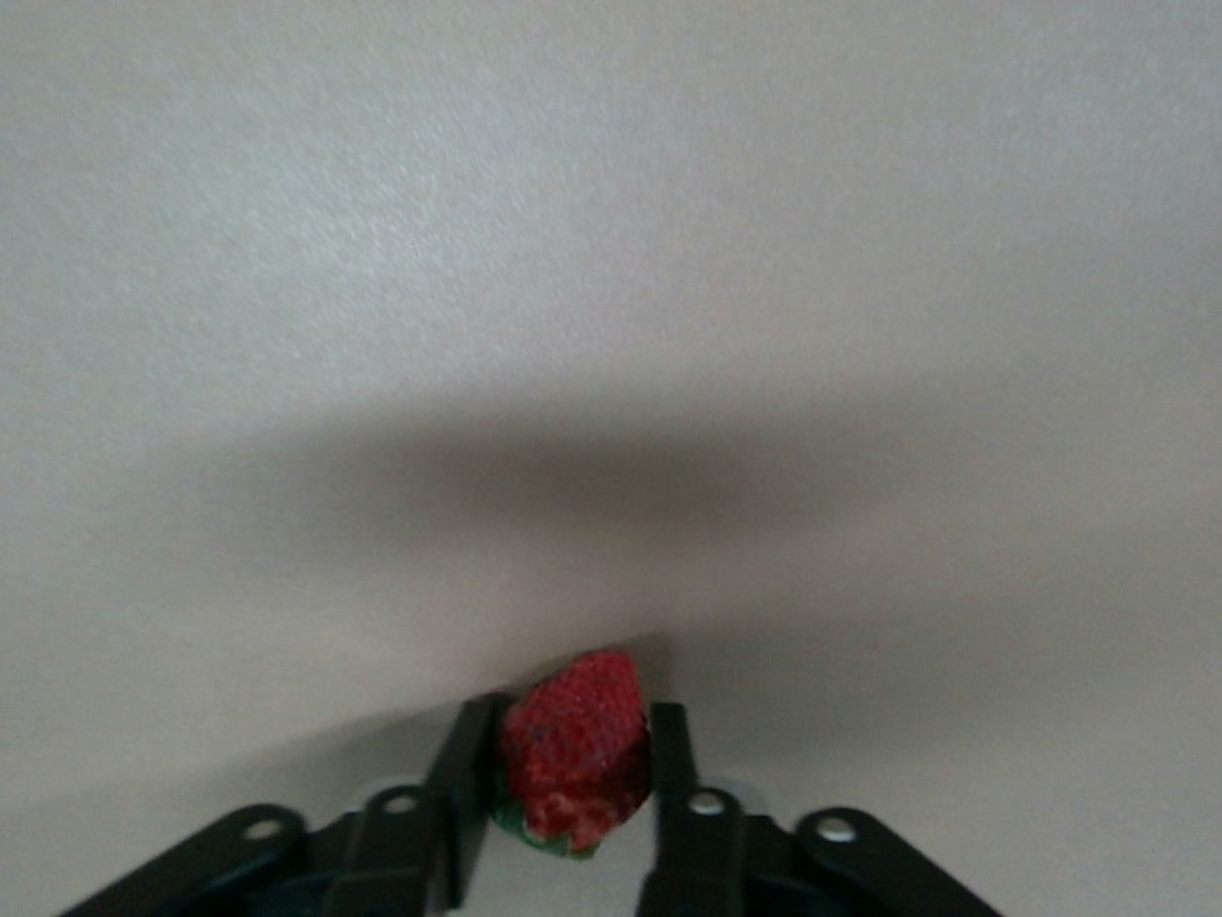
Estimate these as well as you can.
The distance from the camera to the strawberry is 5.3 inches.
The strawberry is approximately 1.1 inches in width.
